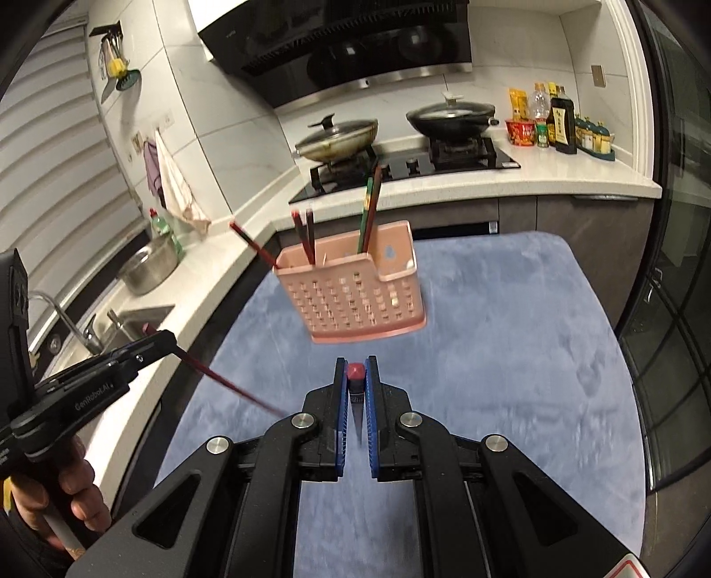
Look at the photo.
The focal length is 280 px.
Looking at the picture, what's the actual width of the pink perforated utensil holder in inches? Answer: 7 inches
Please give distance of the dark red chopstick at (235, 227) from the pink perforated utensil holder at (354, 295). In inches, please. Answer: 7 inches
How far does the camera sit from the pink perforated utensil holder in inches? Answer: 14 inches
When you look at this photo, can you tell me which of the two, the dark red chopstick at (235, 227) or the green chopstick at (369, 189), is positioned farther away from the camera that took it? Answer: the green chopstick
